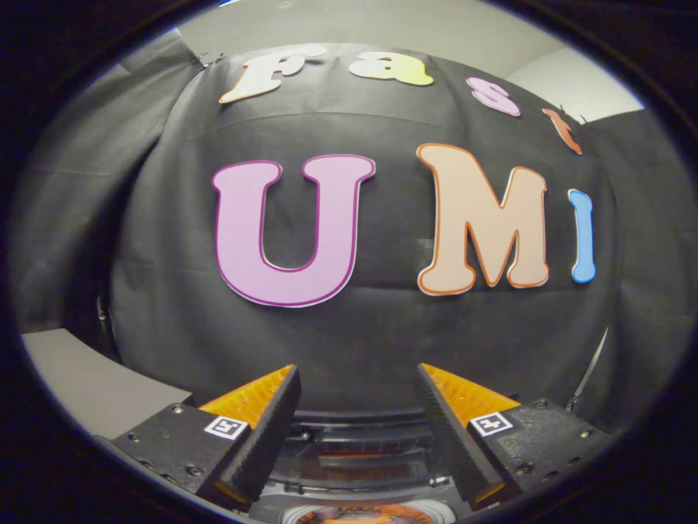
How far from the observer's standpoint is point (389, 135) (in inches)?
15.07

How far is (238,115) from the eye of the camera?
0.395m

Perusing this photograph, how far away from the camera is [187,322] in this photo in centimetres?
38.1

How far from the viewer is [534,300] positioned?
1.238 feet

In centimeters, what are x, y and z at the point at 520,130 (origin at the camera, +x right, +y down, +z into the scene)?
(42.8, -39.7, 39.5)

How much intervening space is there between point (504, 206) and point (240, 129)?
0.562m

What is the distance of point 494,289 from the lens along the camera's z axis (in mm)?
375

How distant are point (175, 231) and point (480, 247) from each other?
581mm

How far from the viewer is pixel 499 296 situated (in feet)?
1.230

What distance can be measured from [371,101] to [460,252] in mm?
399

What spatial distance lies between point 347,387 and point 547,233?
1.787ft

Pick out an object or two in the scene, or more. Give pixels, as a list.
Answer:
- washing machine (357, 451)

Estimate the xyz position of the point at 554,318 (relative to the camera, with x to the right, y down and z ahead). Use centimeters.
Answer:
(47.0, 14.3, 37.9)

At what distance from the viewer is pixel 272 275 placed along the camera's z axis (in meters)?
0.383

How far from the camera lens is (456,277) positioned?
1.191 feet
